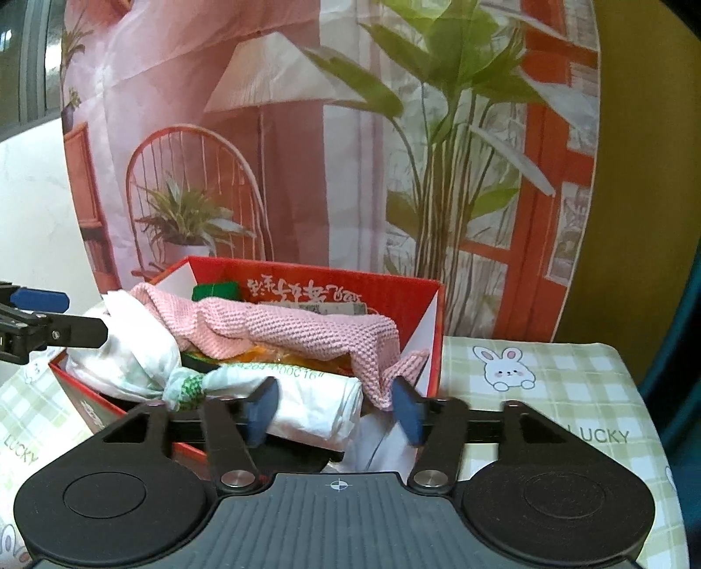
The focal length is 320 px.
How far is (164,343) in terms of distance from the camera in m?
0.224

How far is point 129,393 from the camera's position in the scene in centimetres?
19.5

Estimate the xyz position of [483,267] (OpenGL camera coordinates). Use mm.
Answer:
(223, 55, -450)

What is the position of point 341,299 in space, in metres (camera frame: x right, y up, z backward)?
(0.008, 0.005, -0.346)

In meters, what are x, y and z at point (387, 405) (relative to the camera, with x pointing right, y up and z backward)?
(0.038, -0.073, -0.226)

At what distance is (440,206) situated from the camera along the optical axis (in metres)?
0.436

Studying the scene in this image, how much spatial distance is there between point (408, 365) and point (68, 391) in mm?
292

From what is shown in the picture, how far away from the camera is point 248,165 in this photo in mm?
512

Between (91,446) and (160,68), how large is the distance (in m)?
0.710

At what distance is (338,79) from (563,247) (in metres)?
0.405

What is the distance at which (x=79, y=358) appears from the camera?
198 mm

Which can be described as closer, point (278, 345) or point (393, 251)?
point (278, 345)

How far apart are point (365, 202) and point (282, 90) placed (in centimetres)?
22.4

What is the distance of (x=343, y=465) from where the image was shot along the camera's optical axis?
204 millimetres

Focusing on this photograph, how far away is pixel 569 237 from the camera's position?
1.232ft

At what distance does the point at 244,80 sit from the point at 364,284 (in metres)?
0.405

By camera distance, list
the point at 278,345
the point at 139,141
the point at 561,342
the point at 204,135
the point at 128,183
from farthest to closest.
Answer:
1. the point at 128,183
2. the point at 139,141
3. the point at 204,135
4. the point at 561,342
5. the point at 278,345

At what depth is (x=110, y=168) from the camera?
24.93 inches

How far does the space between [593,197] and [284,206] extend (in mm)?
488

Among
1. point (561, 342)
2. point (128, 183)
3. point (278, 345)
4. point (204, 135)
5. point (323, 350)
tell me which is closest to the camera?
point (323, 350)

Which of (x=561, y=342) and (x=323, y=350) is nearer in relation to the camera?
(x=323, y=350)

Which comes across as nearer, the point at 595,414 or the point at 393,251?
the point at 595,414

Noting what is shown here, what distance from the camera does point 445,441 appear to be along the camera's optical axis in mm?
70
